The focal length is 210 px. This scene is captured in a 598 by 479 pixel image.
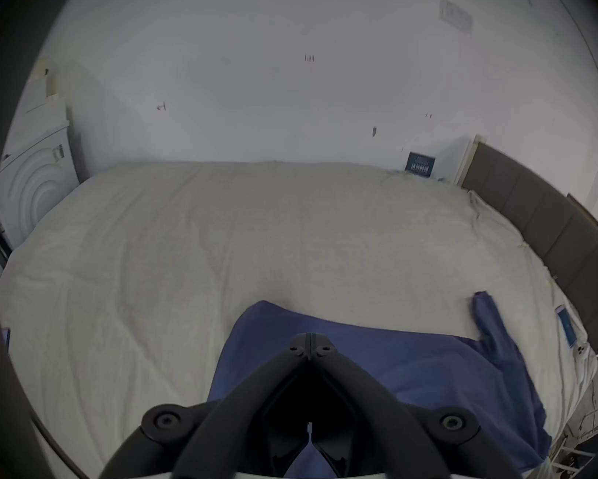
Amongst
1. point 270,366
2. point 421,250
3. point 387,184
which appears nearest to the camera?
point 270,366

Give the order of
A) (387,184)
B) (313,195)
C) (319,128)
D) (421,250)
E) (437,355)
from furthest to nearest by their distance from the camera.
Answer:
(319,128), (387,184), (313,195), (421,250), (437,355)

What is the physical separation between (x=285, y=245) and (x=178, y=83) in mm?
870

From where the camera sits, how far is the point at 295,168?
2.567ft

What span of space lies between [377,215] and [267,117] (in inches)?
24.41

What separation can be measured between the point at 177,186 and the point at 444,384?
827 millimetres

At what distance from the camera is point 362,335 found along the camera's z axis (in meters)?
0.277

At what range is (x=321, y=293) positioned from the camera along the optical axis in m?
0.338

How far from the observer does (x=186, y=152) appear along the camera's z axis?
84.2cm

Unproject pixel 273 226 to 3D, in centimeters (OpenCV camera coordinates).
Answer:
(-5.9, -2.8, 46.8)

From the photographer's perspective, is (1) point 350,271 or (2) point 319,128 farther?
(2) point 319,128

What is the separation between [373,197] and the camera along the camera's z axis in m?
0.635

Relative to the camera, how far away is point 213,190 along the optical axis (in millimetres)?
592

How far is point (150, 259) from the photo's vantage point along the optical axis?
0.352 metres

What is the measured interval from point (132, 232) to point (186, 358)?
354 millimetres

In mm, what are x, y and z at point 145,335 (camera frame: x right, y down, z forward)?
(-234, 141, 239)

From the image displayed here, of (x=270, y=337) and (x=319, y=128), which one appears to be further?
(x=319, y=128)

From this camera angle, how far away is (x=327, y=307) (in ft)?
1.047

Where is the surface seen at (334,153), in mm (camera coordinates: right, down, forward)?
(159, -398, 905)

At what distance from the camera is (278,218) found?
0.501 meters

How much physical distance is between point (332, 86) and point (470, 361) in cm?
98.5

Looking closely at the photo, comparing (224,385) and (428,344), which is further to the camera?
(428,344)

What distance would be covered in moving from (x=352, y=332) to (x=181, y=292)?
0.280 meters
